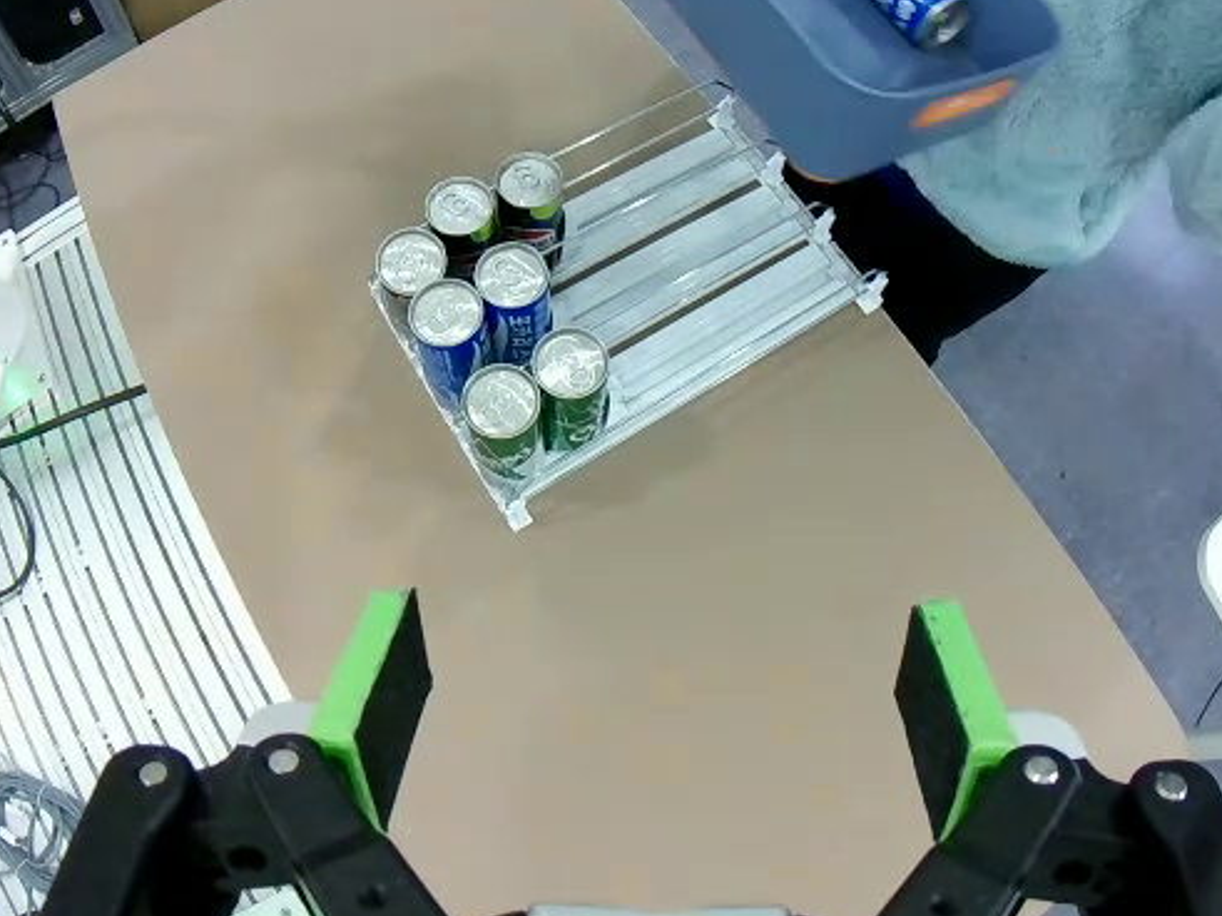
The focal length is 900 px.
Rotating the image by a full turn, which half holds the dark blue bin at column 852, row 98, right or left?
right
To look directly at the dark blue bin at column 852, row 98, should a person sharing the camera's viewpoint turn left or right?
right
